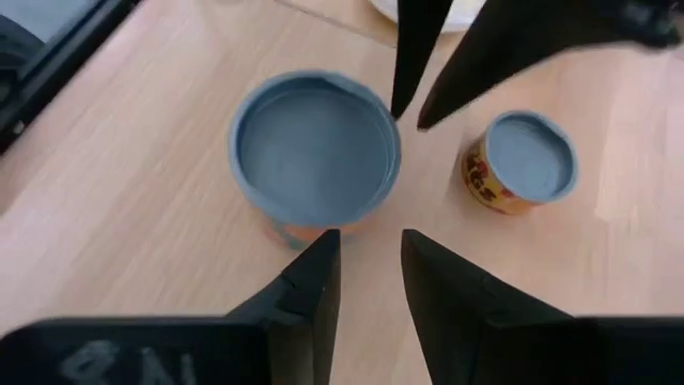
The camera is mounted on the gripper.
What direction, left or right, puts the gripper in line with the smaller yellow-labelled can seen at (522, 160)?
Right.
How much further along its pointing direction must the tool tip go to reach the level of the smaller yellow-labelled can seen at (522, 160)? (Unit: inches)
5.1 inches.
